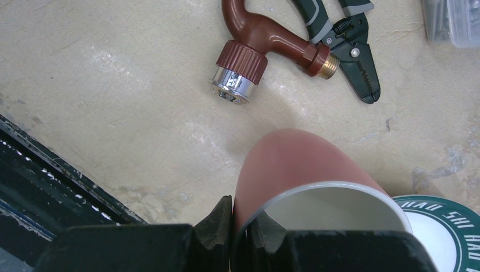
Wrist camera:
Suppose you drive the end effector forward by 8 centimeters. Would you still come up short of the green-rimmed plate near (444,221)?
No.
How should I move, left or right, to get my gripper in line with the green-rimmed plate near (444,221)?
Right.
